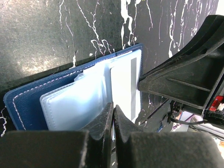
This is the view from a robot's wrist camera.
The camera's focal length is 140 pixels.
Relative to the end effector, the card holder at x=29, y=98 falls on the left.
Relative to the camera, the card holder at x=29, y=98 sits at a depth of 9.5 cm.
